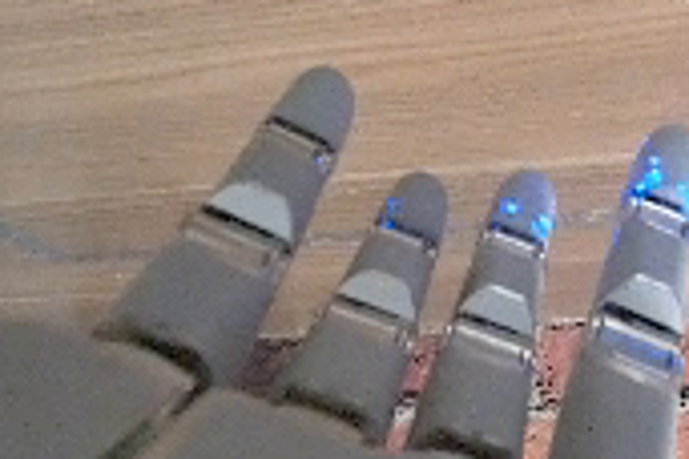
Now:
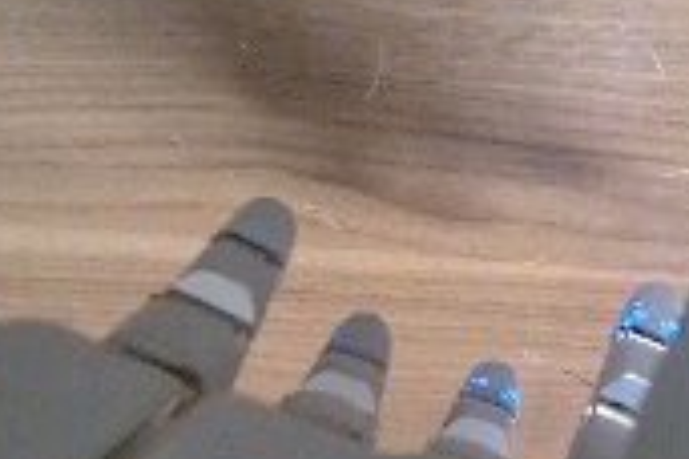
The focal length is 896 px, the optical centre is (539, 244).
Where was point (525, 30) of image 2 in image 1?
out of view
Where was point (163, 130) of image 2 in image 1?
out of view
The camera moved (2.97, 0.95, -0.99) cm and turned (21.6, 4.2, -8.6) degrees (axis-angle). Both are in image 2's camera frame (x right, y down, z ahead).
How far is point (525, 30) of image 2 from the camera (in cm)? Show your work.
In image 1: out of view, so can't triangulate
Depth by eye ≈ 20.7 cm
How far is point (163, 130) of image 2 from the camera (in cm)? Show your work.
In image 1: out of view, so can't triangulate
Depth by eye ≈ 23.9 cm
